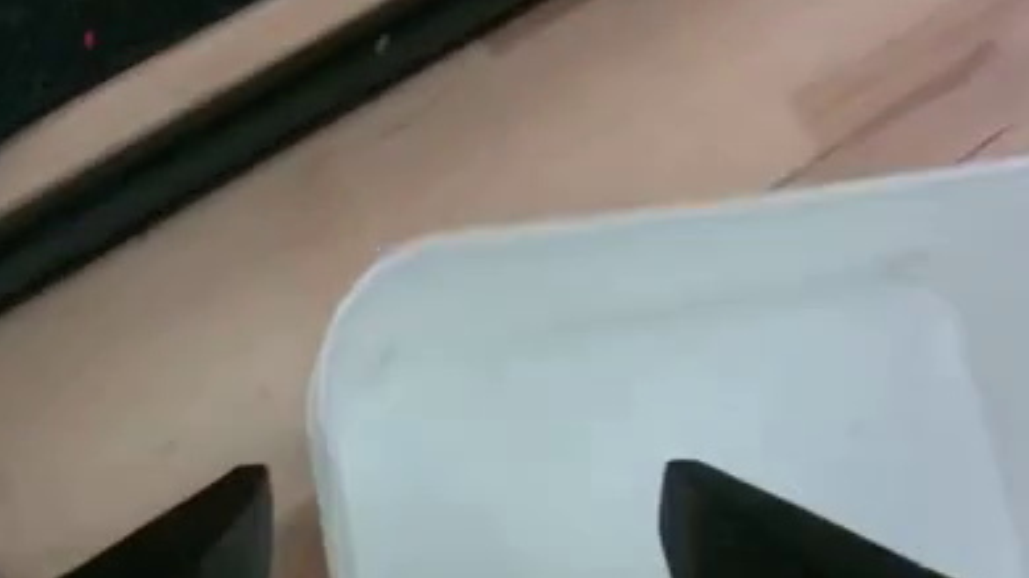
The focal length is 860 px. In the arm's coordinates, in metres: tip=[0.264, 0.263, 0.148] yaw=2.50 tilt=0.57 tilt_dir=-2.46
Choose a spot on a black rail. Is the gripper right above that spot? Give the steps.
Black rail: pixel (106, 199)
Spot straight below the gripper: (346, 519)
Offset right in the image ~ -0.071 m
Offset up in the image ~ 0.090 m
Image right, in the arm's axes = (cos(yaw), sin(yaw)) = (cos(2.50), sin(2.50)) = (-0.801, 0.598)
Image up, in the arm's axes = (-sin(yaw), cos(yaw)) = (-0.598, -0.801)
Move = offset right * image right + offset up * image up = -0.071 * (-0.801, 0.598) + 0.090 * (-0.598, -0.801) = (0.003, -0.115) m
Goal = tip + move = (0.264, 0.263) + (0.003, -0.115) = (0.267, 0.148) m
Distance to move = sqrt(0.003**2 + (-0.115)**2) = 0.115 m
Lined up (within 0.02 m)? 0.115 >= 0.02, so no
